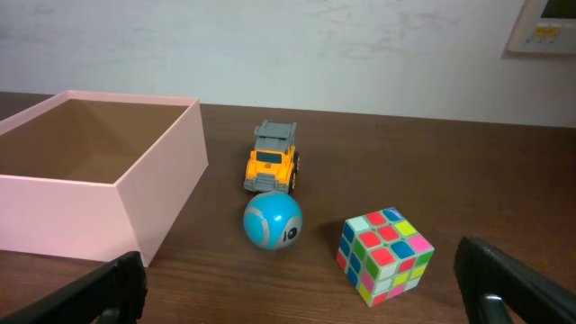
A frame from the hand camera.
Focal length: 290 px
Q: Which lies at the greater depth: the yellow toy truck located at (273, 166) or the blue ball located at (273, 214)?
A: the yellow toy truck
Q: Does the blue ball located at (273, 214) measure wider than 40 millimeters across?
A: yes
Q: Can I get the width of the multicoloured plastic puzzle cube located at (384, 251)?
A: about 7.5 centimeters
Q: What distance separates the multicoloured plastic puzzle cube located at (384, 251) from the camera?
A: about 23.9 centimeters
